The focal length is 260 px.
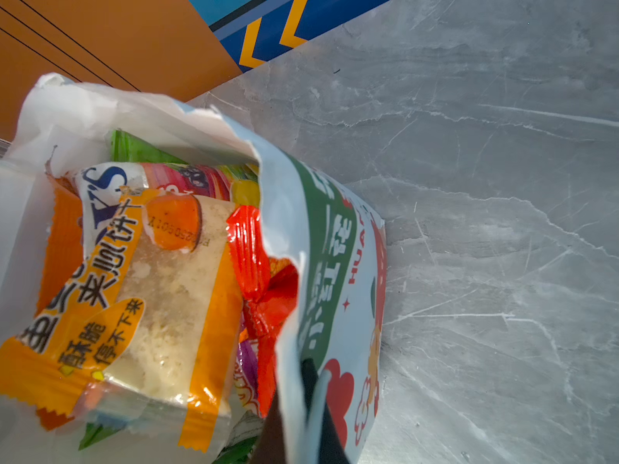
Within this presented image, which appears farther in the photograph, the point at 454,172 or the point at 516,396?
the point at 454,172

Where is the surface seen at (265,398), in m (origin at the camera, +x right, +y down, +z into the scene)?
(-0.017, 0.059, 0.100)

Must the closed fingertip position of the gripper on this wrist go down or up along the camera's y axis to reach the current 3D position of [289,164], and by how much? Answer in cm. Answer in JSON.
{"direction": "up", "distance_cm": 6.8}

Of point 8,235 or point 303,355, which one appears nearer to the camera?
point 303,355

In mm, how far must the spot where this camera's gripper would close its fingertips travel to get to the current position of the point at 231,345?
27

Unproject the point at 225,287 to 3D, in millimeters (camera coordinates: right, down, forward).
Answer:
(-36, 22, 108)

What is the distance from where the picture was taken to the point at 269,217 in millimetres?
67

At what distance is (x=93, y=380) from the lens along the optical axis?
0.09 meters

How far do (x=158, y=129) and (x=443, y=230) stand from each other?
0.27 meters

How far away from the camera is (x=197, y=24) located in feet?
1.29

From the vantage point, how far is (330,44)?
15.58 inches

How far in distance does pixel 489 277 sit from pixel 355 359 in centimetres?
20.4

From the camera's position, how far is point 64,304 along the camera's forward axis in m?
0.09

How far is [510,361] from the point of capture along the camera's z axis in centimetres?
24.3

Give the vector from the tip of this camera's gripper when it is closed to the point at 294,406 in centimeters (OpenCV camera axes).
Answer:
(0.2, -0.8, -3.1)

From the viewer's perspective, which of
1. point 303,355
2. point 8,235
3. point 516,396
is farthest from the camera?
point 516,396

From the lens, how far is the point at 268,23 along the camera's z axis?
0.40 meters

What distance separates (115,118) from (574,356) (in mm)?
380

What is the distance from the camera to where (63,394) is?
3.27 inches

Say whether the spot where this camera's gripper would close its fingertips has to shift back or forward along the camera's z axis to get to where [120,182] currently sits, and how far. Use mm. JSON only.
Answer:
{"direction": "forward", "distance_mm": 36}

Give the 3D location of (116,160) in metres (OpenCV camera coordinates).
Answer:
(-0.121, -0.042, 0.156)

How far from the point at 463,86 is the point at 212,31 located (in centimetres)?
37.9

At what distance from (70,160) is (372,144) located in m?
0.30

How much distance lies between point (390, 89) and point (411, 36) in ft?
0.25

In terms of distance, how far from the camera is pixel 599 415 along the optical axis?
21.8 centimetres

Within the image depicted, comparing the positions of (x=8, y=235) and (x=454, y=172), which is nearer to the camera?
(x=8, y=235)

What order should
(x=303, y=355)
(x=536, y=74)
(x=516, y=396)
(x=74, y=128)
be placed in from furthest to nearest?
(x=536, y=74)
(x=516, y=396)
(x=74, y=128)
(x=303, y=355)
